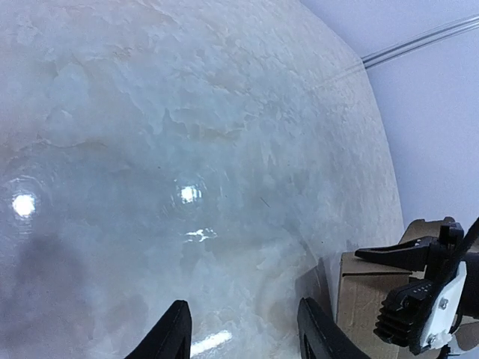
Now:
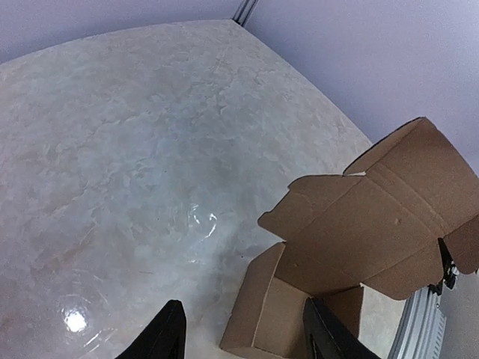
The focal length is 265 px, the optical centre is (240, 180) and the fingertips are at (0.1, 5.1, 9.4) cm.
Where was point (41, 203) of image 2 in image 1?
[206, 69]
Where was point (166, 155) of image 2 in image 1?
[307, 122]
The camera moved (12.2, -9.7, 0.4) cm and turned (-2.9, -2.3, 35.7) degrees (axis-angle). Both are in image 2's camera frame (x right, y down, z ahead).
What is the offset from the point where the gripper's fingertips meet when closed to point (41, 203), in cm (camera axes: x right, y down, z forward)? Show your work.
Match in image 1: (206, 69)
Lens distortion: too large to triangulate
Depth ≈ 21.0 cm
Right of the camera ≈ -19.7 cm
Down from the camera ≈ 2.3 cm
From the fingertips = (right, down, depth) - fingertips = (-19.7, 2.3, 21.0) - (0.1, 5.1, 9.4) = (-19.8, -2.8, 11.6) cm
If I closed now, would that point be between the fingertips? no
